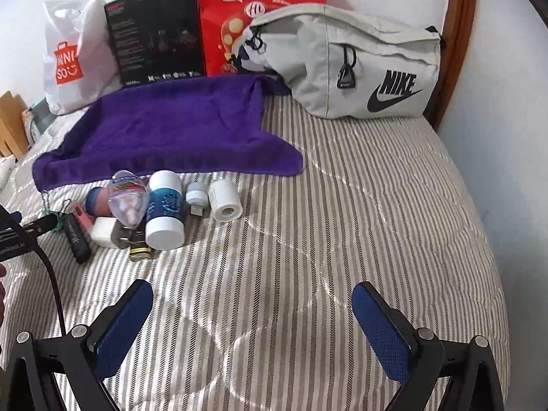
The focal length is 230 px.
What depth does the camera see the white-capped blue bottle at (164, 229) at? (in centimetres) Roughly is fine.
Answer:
19 centimetres
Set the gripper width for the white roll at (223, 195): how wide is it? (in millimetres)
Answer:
28 millimetres
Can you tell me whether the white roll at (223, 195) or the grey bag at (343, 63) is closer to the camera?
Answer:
The white roll
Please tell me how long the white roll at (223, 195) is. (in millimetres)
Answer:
41 millimetres
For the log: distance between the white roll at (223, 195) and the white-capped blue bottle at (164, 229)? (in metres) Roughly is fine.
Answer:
0.06 metres
